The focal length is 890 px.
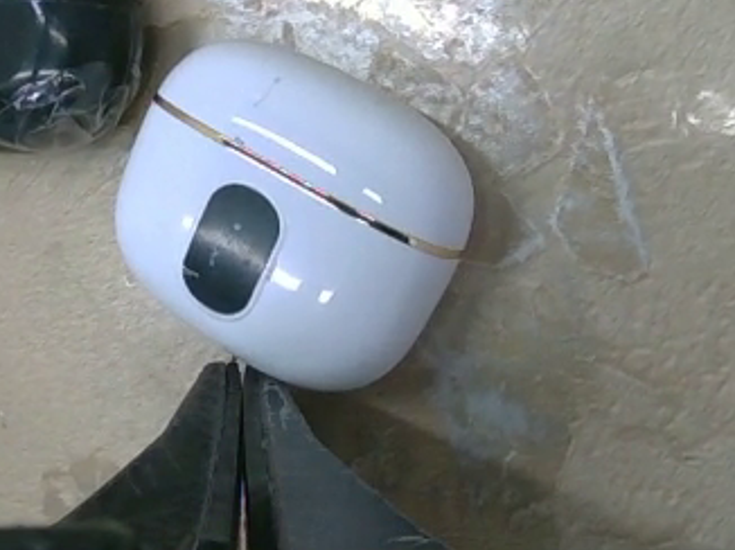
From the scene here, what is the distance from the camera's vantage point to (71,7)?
13.5 cm

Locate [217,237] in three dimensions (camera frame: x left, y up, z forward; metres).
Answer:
(0.022, 0.005, 0.126)

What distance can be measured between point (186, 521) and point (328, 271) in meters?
0.049

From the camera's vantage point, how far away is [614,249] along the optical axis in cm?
13.1

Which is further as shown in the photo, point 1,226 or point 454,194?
point 1,226

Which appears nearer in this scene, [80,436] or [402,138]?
[402,138]

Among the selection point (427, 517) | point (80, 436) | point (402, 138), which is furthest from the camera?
point (80, 436)

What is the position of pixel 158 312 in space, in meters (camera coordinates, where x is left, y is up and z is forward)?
(0.038, -0.007, 0.158)

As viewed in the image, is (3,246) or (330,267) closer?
(330,267)

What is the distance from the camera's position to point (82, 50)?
13.6cm

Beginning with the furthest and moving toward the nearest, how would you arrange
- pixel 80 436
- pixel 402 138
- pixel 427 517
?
1. pixel 80 436
2. pixel 427 517
3. pixel 402 138

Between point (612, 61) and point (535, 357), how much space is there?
44 mm

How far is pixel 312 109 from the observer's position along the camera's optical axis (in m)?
0.122

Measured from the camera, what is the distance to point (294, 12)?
0.477 ft

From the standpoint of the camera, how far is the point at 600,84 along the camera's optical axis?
5.13 inches

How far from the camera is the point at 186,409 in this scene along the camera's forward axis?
0.382ft

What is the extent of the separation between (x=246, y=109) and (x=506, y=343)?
52mm

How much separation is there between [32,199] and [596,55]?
0.344 ft

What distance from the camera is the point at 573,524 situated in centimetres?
13.5

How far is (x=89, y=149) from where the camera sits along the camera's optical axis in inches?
6.35

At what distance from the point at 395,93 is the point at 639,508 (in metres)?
0.071

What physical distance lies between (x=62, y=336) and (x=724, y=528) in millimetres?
116

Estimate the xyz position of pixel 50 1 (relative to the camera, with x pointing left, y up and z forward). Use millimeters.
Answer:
(50, 43, 134)
